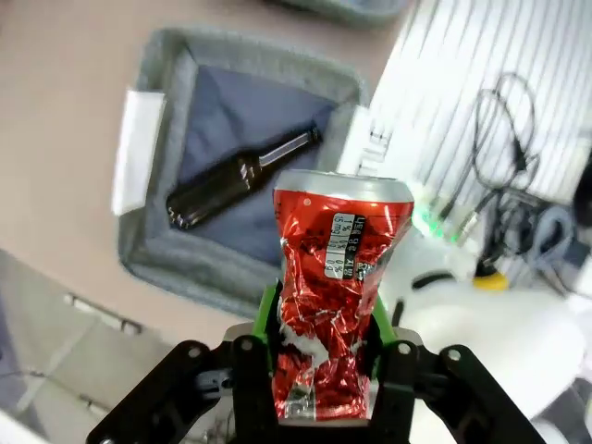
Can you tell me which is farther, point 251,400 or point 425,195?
point 425,195

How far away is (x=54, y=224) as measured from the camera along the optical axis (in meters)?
0.44

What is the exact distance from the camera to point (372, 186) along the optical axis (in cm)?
10.6

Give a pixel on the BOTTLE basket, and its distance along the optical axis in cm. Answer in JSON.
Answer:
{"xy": [185, 276], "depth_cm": 39.5}

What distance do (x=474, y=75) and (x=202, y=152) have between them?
1.505 ft

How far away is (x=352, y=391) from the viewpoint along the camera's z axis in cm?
11.8

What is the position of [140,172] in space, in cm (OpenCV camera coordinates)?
(-17.3, -6.0, 34.3)

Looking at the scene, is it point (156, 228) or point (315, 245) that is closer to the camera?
point (315, 245)

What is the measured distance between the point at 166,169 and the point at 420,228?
1.246ft

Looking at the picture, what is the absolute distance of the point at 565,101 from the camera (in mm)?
473

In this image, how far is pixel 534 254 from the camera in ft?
1.80

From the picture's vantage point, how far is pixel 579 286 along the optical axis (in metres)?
0.49

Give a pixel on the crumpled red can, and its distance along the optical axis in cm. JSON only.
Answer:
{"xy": [337, 268], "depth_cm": 11.2}

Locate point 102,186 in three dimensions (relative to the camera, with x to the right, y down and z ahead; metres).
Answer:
(-0.270, -0.056, 0.412)

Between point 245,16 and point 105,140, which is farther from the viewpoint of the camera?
point 105,140

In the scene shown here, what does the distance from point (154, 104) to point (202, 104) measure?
69 millimetres

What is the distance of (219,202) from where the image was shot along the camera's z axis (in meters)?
0.37

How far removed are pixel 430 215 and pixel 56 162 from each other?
0.59 meters

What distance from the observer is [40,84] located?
1.155ft
